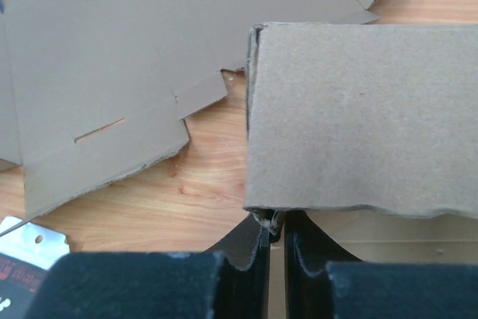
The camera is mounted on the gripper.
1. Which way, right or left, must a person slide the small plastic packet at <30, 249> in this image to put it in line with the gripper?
right
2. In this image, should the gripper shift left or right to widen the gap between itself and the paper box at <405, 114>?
left
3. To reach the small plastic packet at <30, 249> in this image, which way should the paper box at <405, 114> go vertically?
down
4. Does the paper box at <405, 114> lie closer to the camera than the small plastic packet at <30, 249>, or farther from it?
closer
